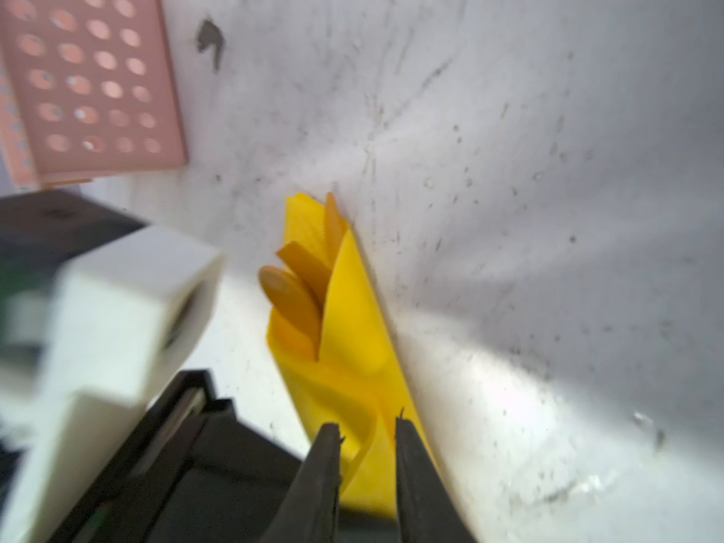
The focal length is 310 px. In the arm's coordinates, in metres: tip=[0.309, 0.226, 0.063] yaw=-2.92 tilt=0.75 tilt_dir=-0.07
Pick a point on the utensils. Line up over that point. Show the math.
Utensils: pixel (297, 290)
Going straight down, the gripper lands at: (430, 369)
Gap right in the picture ≈ -0.064 m
Gap up in the picture ≈ 0.023 m
Picture right, in the arm's axes = (cos(yaw), sin(yaw)) = (cos(-2.92), sin(-2.92)) = (-0.976, -0.220)
Picture up, in the arm's axes = (-sin(yaw), cos(yaw)) = (0.220, -0.976)
Move = gap right × picture right + gap up × picture up = -0.064 × (-0.976, -0.220) + 0.023 × (0.220, -0.976) = (0.068, -0.008) m
Target = tip + move = (0.309, 0.226) + (0.068, -0.008) = (0.377, 0.218) m
Length of the move = √(0.068² + (-0.008)²) = 0.068 m
Already lined up (within 0.02 m)? 0.068 ≥ 0.02, so no
